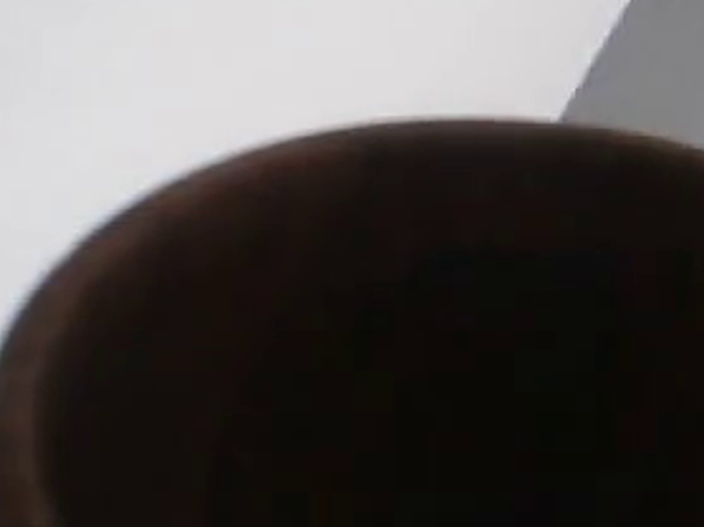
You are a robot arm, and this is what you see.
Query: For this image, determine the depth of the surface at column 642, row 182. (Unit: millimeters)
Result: Approximately 113 mm
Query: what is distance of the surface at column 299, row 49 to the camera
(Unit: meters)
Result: Approximately 0.340 m
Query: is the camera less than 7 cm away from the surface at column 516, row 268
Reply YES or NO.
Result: NO
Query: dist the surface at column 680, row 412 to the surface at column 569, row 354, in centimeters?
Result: Approximately 1.2 cm
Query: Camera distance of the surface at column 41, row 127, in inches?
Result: Approximately 11.4 in
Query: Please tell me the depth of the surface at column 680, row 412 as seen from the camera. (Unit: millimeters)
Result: Approximately 118 mm
